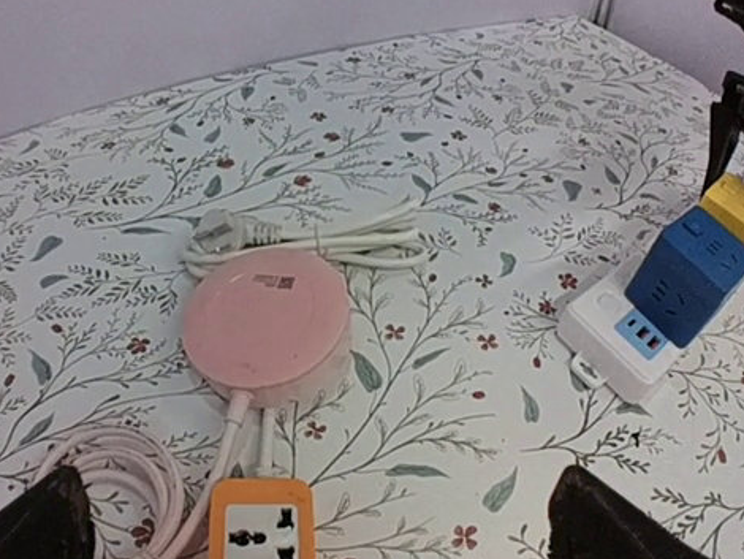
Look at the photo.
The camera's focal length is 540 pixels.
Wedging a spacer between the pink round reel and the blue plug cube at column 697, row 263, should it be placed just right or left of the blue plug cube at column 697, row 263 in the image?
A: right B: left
B: left
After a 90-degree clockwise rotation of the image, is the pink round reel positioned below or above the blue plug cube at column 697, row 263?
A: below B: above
B: above
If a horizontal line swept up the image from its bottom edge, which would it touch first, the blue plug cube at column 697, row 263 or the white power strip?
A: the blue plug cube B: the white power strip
B: the white power strip
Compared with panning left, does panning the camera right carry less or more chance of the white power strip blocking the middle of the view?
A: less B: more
B: more
